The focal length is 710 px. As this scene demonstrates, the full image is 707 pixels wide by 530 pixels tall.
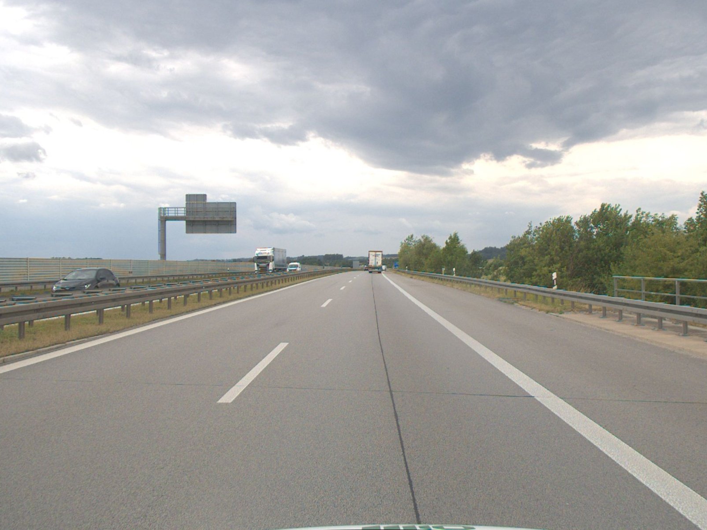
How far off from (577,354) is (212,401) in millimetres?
7174

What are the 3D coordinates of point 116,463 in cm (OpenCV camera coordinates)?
(-177, 142, 541)

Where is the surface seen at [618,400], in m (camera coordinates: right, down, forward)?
(3.06, 1.49, 8.13)

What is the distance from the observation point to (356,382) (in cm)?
916

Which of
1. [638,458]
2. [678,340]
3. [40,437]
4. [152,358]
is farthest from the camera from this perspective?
[678,340]

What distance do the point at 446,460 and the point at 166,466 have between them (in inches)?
82.8

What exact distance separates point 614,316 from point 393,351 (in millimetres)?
10161

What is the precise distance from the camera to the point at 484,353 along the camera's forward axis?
12.4 meters

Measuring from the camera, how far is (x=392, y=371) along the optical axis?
1013 cm

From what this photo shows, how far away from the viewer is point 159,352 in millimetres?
12146

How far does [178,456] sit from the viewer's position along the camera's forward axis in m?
5.61

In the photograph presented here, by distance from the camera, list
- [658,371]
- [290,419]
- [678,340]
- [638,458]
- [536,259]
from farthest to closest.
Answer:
[536,259] → [678,340] → [658,371] → [290,419] → [638,458]

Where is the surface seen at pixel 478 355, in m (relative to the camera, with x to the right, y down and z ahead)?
(2.13, 1.47, 12.11)

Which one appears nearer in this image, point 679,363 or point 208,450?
point 208,450

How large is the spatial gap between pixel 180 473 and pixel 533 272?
38758 mm

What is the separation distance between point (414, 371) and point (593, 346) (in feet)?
17.2

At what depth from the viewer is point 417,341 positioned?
14249 mm

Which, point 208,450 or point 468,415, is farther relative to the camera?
point 468,415

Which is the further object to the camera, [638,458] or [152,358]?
[152,358]

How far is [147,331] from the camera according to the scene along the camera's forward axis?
617 inches

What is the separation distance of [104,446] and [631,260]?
2600 cm

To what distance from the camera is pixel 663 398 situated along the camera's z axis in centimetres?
836

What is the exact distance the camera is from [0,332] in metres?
14.1
